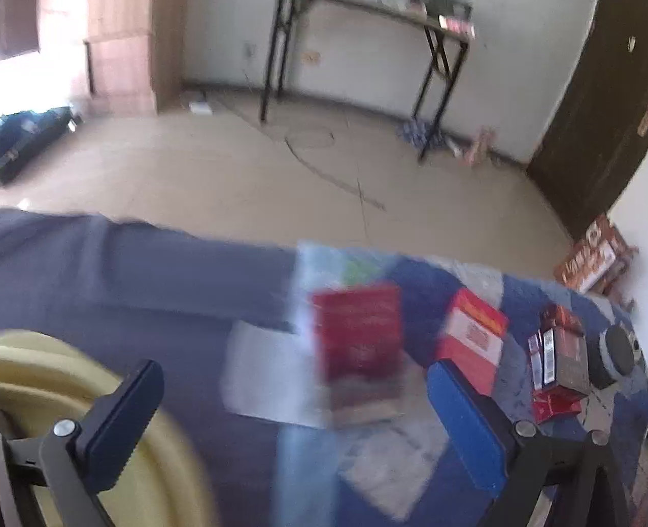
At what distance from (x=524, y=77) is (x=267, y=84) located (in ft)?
5.445

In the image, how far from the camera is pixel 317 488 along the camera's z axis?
165mm

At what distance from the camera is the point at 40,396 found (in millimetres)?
121

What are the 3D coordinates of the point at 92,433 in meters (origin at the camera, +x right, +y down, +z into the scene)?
(-0.057, 0.043, 0.052)

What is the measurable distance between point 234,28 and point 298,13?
1.291 feet

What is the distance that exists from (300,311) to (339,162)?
121.6 cm

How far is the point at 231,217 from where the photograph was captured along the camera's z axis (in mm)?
981

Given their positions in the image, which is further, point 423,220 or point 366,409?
point 423,220

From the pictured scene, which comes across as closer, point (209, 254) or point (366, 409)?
point (366, 409)

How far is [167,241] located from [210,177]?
0.924 metres

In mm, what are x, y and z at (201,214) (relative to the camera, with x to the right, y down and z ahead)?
(-401, -164, 955)

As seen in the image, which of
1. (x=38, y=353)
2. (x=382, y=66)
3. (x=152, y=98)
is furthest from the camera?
(x=382, y=66)

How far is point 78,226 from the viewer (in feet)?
0.775

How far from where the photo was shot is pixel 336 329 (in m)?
0.178

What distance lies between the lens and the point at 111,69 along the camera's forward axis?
41.18 inches

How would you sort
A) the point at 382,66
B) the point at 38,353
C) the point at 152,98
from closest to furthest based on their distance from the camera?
the point at 38,353 < the point at 152,98 < the point at 382,66

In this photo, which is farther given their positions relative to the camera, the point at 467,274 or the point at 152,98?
the point at 152,98

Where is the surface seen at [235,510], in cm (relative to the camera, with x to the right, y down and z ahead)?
(-5.2, 15.9, 14.6)

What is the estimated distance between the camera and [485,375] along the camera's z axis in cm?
21.3

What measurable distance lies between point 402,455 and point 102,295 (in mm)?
261

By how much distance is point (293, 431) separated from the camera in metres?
0.188

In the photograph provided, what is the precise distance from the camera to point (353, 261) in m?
0.279

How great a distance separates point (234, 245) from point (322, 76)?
1.744m
